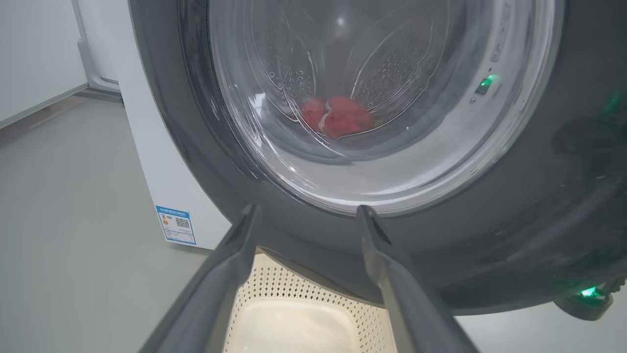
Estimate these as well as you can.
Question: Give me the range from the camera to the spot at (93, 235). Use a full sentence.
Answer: The camera sees the spot at (93, 235) at a depth of 49.8 cm.

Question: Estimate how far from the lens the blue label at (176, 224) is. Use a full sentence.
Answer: From the lens, the blue label at (176, 224) is about 46.1 cm away.

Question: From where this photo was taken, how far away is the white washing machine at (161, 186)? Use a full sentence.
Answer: Relative to the camera, the white washing machine at (161, 186) sits at a depth of 40.3 cm.

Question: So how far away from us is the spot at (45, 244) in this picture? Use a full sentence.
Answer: The range from the camera to the spot at (45, 244) is 45.8 cm.

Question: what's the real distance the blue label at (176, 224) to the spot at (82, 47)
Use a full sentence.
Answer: The estimated distance from the spot at (82, 47) to the blue label at (176, 224) is 72.4 cm.

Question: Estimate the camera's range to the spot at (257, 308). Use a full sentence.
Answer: The estimated depth of the spot at (257, 308) from the camera is 45.2 cm.

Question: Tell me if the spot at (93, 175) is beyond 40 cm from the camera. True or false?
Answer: True

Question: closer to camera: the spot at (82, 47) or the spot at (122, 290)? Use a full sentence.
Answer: Comparing the spot at (82, 47) with the spot at (122, 290), the nearer to the camera is the spot at (122, 290).

